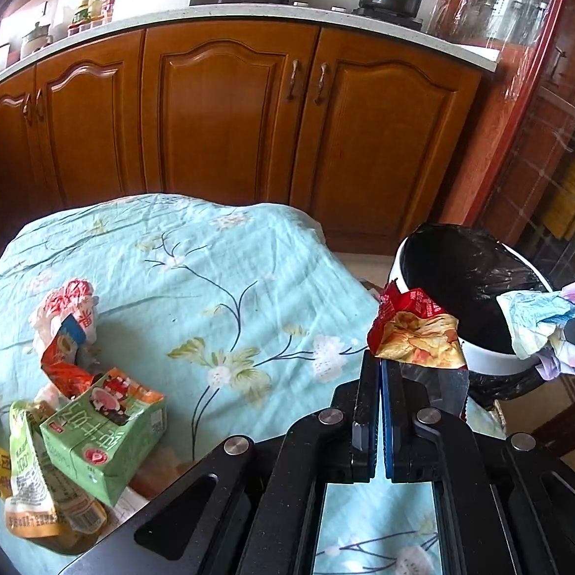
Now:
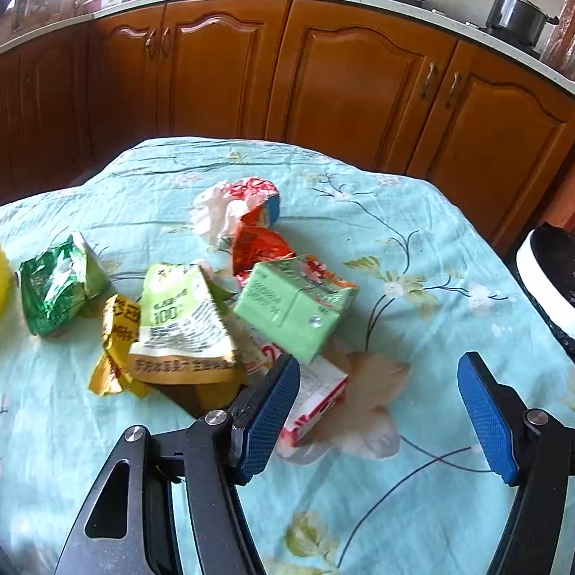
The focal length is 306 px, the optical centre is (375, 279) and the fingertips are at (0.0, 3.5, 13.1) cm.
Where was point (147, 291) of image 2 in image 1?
[12, 437]
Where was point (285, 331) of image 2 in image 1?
[82, 482]
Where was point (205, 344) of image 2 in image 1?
[41, 497]
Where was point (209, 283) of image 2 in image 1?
[35, 431]
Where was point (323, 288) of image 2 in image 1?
[118, 417]
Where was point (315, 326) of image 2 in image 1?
[94, 481]
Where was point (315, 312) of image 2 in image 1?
[88, 471]
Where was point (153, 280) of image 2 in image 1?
[12, 424]
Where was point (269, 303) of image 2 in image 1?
[62, 460]
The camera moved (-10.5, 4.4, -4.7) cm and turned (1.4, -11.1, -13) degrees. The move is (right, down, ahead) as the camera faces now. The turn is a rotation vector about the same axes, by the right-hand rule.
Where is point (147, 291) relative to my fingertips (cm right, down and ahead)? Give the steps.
Same point in image 1: (12, 437)
Lens distortion: too large to triangulate
Depth ≈ 15.2 cm
Right of the camera ≈ -14.3 cm
Down from the camera ≈ 0.8 cm
Offset = (right, down, depth) − fingertips = (-14.3, 0.8, 15.2) − (0.0, 3.5, 13.1) = (-14.3, -2.7, 2.1) cm
Between the fingers? no
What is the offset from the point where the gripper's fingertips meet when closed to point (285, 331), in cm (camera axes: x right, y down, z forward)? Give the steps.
Same point in image 1: (82, 482)
Lens distortion: too large to triangulate
Depth ≈ 14.1 cm
Right of the camera ≈ -4.3 cm
Down from the camera ≈ 2.5 cm
Offset = (right, down, depth) − fingertips = (-4.3, 2.5, 14.1) − (0.0, 3.5, 13.1) = (-4.3, -1.0, 1.0) cm
Between the fingers? maybe
